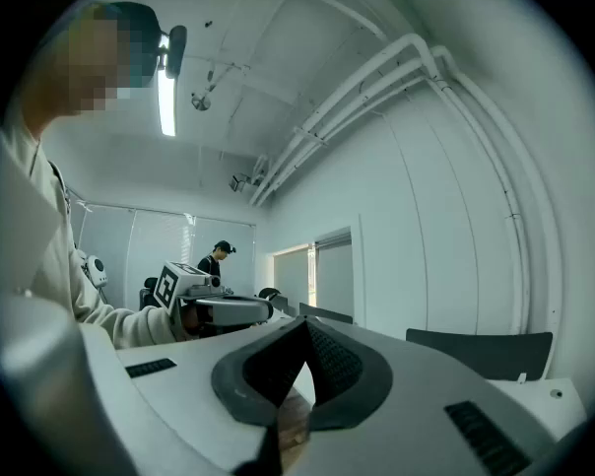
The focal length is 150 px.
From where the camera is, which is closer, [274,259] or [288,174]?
[288,174]

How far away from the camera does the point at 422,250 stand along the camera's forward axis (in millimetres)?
752

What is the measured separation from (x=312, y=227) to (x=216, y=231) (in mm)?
1961

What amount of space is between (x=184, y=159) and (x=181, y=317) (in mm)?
3779

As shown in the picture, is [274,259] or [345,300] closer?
[345,300]

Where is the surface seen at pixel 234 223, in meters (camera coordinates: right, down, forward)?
(-1.251, -0.298, 2.893)

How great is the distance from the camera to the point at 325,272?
1706 millimetres

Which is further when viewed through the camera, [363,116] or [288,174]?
[288,174]

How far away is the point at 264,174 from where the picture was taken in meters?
2.532

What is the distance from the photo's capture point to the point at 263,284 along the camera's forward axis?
282.0cm

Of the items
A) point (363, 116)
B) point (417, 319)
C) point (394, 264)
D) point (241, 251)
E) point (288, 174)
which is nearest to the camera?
point (417, 319)

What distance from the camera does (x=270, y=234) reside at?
2.986 meters

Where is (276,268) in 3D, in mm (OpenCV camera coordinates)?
(-411, 588, 2847)

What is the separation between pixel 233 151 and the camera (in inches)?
109.55

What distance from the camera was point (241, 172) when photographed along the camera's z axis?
3.167m

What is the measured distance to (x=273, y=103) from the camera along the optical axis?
6.058 ft

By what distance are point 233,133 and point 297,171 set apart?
1.454 meters

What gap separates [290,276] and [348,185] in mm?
1622

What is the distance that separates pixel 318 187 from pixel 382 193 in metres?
0.900

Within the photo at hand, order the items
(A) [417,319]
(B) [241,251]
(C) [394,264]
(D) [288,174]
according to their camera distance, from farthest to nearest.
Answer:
(B) [241,251]
(D) [288,174]
(C) [394,264]
(A) [417,319]

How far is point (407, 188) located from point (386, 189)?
0.168 meters

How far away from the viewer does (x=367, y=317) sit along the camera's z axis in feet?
3.219

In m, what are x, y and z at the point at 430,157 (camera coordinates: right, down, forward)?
(0.888, -0.555, 0.729)
